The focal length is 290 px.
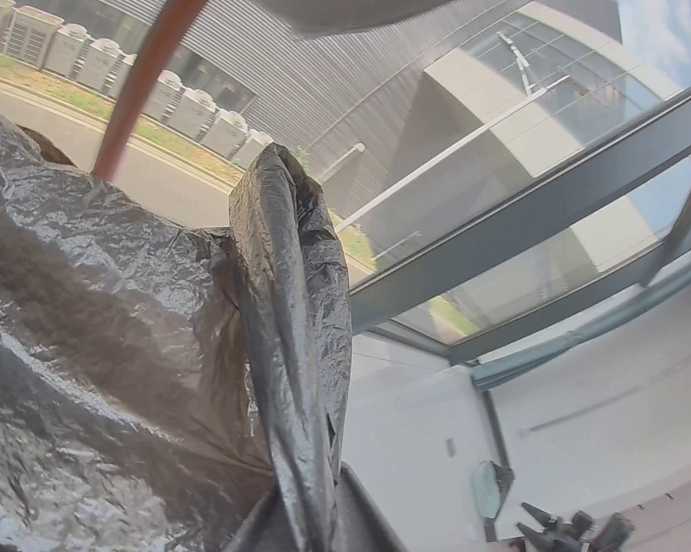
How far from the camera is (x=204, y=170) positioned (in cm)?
60.6

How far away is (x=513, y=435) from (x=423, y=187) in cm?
281.9

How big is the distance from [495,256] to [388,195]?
401mm

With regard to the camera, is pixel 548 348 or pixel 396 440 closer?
pixel 396 440

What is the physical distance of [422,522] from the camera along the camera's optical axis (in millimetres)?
1012

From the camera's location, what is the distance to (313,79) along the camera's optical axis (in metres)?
0.518

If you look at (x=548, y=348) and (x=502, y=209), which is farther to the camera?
(x=548, y=348)

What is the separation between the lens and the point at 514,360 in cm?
257.4

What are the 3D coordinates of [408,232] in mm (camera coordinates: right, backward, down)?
(214, -982, -148)

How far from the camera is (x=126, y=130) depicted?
7.79 inches

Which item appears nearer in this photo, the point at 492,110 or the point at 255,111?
the point at 255,111

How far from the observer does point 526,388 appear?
256.5cm

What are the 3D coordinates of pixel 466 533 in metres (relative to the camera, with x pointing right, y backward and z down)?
(0.792, -1.293, 1.509)

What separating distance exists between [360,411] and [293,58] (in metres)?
1.102

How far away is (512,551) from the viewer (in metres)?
1.870

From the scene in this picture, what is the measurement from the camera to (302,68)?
49.5 cm

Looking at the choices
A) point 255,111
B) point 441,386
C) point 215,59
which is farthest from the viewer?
point 441,386

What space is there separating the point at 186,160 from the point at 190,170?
0.027 metres

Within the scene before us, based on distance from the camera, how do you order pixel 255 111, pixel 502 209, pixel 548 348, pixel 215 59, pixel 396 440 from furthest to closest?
pixel 548 348 → pixel 396 440 → pixel 502 209 → pixel 255 111 → pixel 215 59

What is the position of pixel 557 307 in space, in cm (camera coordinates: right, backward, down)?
(157.3, -191.8, 18.9)

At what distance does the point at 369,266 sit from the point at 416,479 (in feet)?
3.269

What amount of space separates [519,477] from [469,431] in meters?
0.887

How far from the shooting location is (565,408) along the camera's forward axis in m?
2.247
